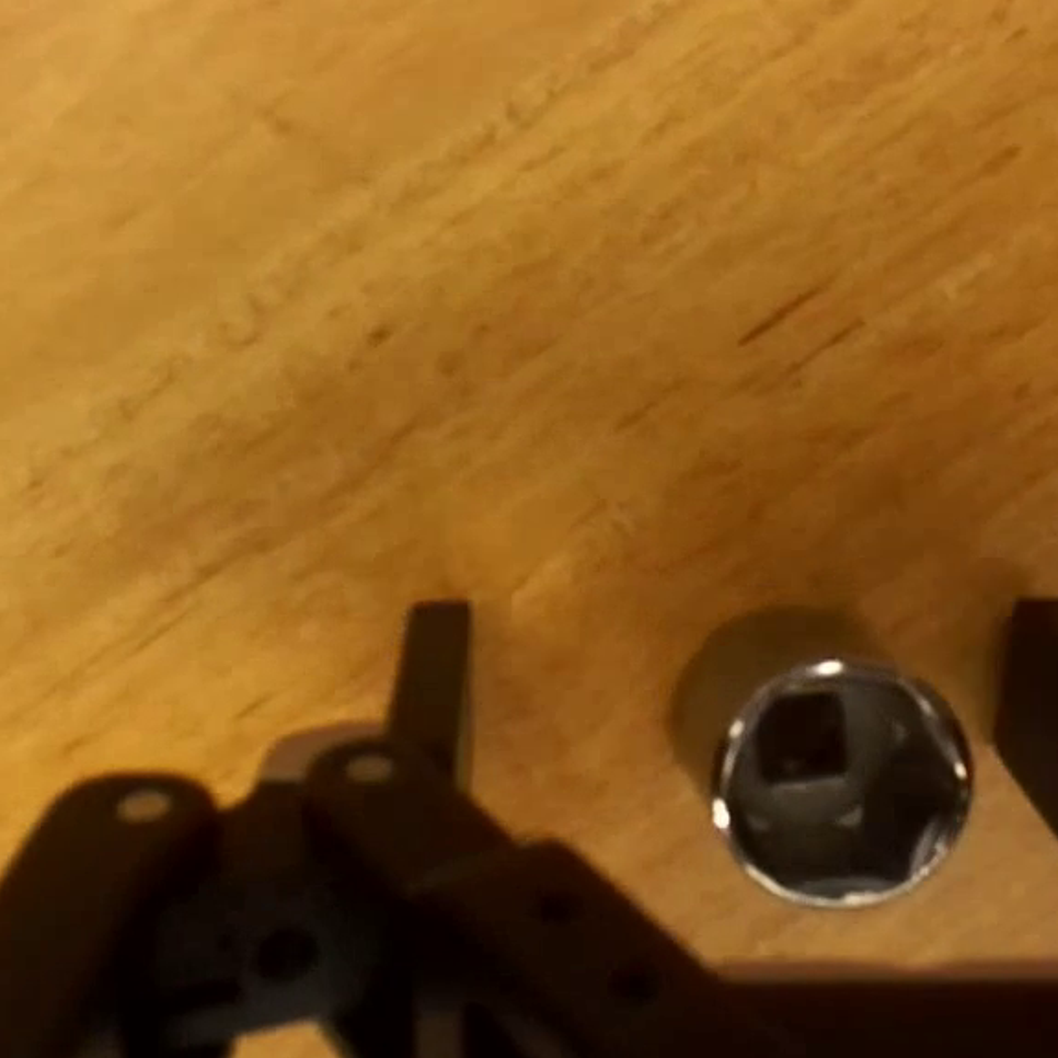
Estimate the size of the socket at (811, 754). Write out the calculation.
Real size: about 3.4 cm
Endpoints: (699, 653), (935, 866)
Size in the image = sqrt((935 - 699)^2 + (866 - 653)^2) = 318 px
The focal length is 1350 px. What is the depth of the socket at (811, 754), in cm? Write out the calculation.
Distance = focal length * real size / size in the image = 1350 * 3.4 / 318 = 14.4 cm
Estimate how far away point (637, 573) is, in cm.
15.8
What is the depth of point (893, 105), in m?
0.153
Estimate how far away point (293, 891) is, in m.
0.112
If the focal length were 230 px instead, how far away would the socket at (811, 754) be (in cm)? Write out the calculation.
Distance = focal length * real size / size in the image = 230 * 3.4 / 318 = 2.5 cm
